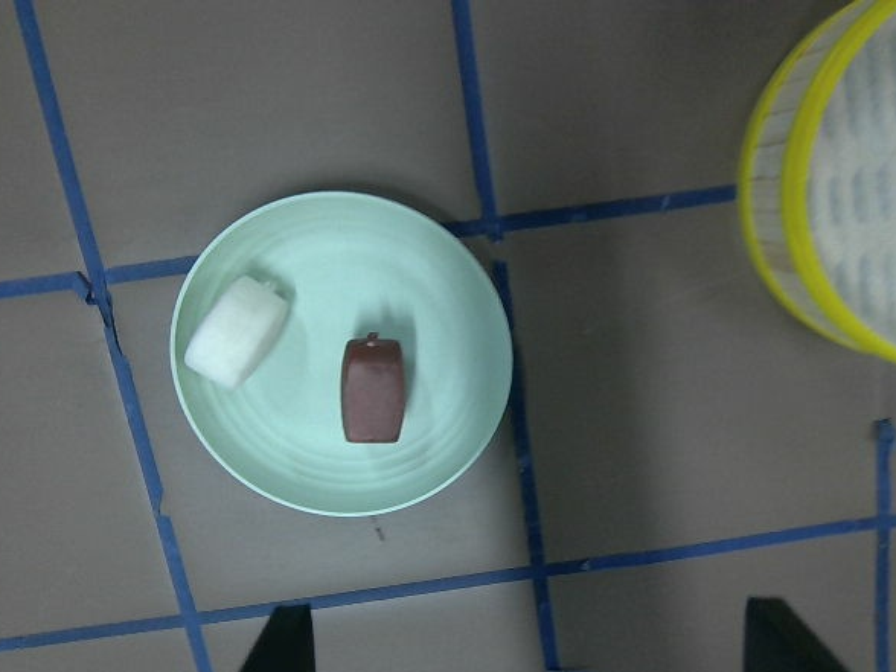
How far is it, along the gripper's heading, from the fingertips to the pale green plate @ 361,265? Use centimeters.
27.6 centimeters

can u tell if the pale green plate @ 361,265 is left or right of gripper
left

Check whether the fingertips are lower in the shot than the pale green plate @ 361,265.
yes

